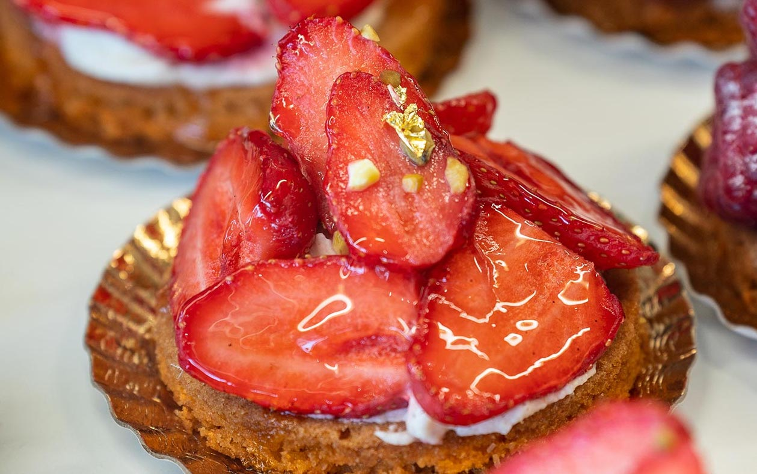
Say the depth of the tart crust @ (357, 441). Use a full sentence.
From where the picture was taken, the tart crust @ (357, 441) is about 8.2 in away.
Let me know the depth of the gold foil liner @ (157, 403). Use a full sentence.
The gold foil liner @ (157, 403) lies at roughly 8.9 in from the camera.
20 in — is the spot at pixel (710, 384) closer than that to the camera? Yes or no?
yes
Report the depth value at the strawberry tart @ (391, 278). Use a full sentence.
The z-distance from the camera to the strawberry tart @ (391, 278) is 8.0 in.
depth of the spot at pixel (85, 82)
Use a full sentence.
In camera coordinates, the spot at pixel (85, 82) has a depth of 12.4 in.
Guess how far the spot at pixel (358, 392) is from the lens. Use a full sentence.
Looking through the camera, the spot at pixel (358, 392) is about 8.0 in away.
I want to know how far the spot at pixel (100, 12) is from the camera. Use a full sentence.
The distance between the camera and the spot at pixel (100, 12) comes out to 12.0 in.
